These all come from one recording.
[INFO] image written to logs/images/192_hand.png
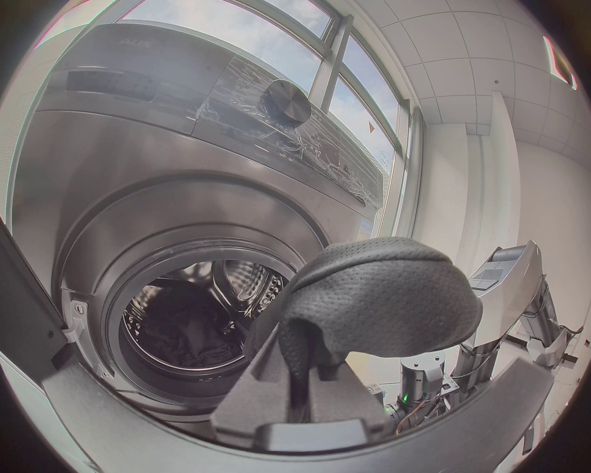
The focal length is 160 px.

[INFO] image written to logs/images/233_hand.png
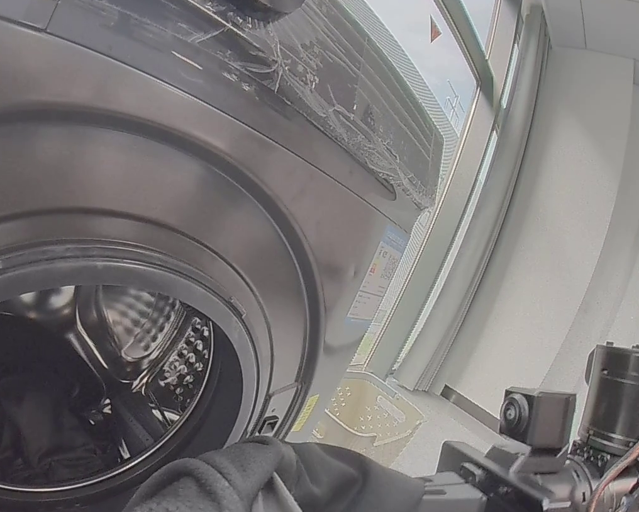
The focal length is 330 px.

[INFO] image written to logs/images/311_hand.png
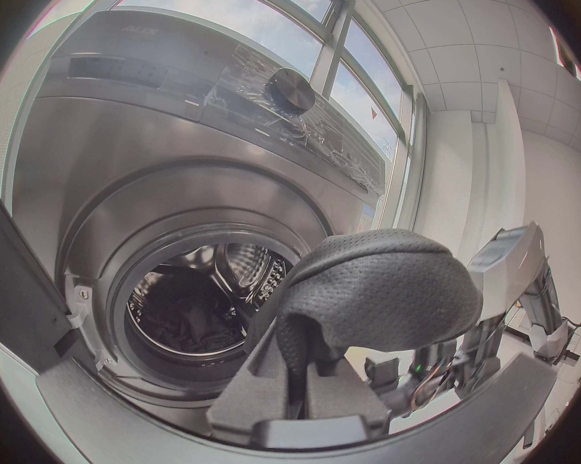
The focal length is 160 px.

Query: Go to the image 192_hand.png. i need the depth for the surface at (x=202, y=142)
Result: 0.123 metres
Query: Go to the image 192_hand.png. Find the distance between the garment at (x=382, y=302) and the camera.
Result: 0.059 metres
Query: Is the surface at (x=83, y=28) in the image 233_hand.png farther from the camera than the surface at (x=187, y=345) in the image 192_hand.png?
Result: no
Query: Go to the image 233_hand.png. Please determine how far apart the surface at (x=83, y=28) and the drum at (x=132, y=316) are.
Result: 0.474 metres
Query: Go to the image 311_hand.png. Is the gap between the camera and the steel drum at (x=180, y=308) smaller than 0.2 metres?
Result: no
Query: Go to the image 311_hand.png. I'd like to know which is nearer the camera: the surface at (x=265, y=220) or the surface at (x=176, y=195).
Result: the surface at (x=176, y=195)
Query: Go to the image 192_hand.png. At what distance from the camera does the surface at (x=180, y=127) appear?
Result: 0.107 metres
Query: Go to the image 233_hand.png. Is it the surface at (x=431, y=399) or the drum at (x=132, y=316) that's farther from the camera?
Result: the surface at (x=431, y=399)
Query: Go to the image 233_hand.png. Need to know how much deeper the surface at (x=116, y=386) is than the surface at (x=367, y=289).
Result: 0.108 metres
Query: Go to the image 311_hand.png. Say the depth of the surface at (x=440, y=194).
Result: 1.594 metres
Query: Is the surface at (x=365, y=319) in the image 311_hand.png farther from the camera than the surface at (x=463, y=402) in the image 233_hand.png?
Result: no
